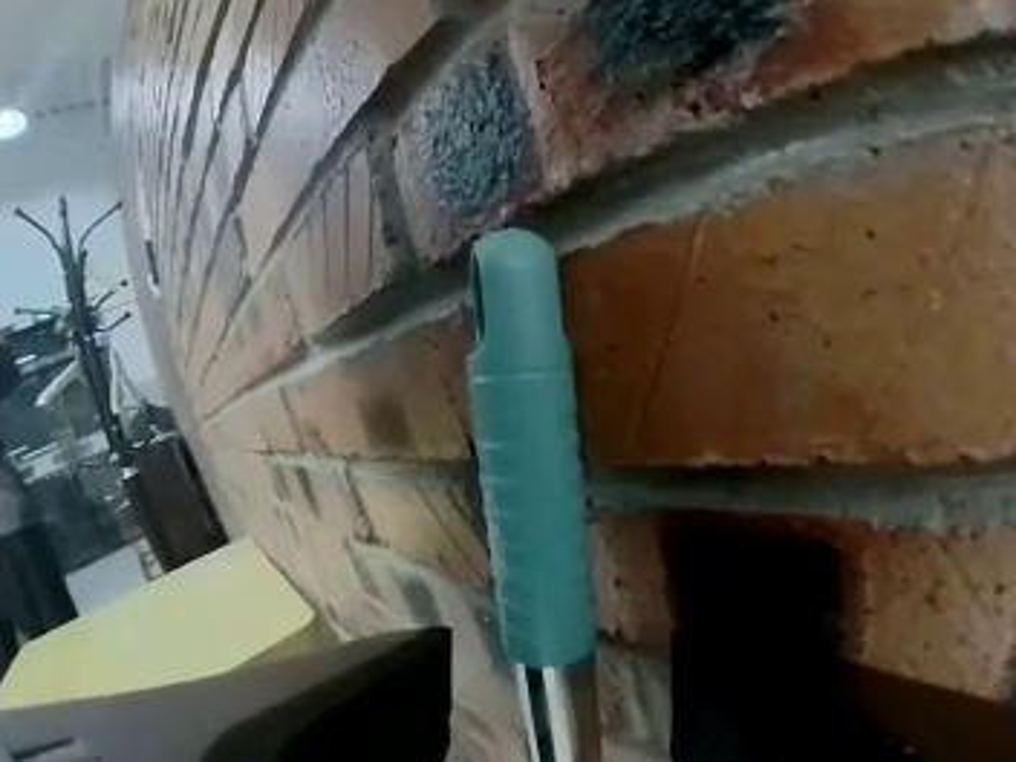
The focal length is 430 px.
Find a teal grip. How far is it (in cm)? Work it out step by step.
Position in the image: (526, 419)
Edge pixels: (478, 453), (576, 444)
Apparent span = sqrt((576 - 478)**2 + (453 - 444)**2) = 98 px
Real span ~ 2.2 cm
Depth = focal length * real span / apparent span = 430 * 2.2 / 98 = 9.7 cm
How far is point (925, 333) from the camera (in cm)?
5.3
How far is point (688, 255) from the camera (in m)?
0.073
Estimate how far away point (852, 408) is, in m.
0.064
